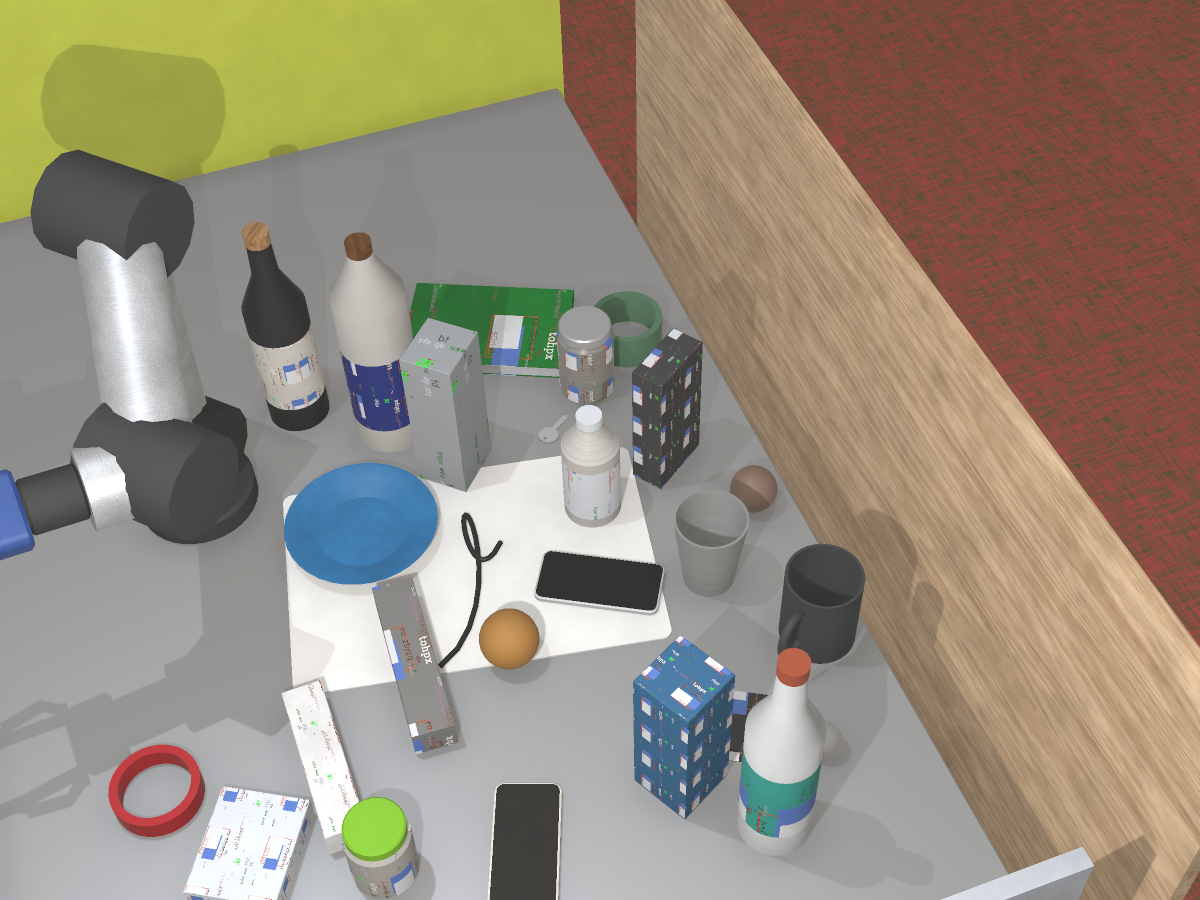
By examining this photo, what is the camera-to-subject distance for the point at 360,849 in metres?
1.513

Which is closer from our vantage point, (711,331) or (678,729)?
(678,729)

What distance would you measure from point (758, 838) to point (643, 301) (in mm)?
762

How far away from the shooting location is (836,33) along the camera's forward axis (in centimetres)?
368.0

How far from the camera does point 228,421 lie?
1.808m

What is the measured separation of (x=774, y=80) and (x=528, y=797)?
0.937 m

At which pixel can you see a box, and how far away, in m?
(666, 407), 1.810 m

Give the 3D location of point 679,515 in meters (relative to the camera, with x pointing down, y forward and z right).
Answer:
(0.073, 1.767, 0.089)

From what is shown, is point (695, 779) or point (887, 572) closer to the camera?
point (695, 779)

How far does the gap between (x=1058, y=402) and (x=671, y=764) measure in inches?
63.36

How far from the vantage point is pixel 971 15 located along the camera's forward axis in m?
3.713

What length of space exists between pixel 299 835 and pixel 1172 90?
2.748 metres

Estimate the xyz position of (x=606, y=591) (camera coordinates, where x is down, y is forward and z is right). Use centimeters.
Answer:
(16.2, 180.6, 0.7)

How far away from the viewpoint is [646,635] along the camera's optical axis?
5.825 ft

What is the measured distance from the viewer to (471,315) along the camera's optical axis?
2091 millimetres

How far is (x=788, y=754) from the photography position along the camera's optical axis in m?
1.455

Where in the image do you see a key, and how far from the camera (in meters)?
[551,431], 1.975 meters

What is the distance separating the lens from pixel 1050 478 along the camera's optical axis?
1.560m
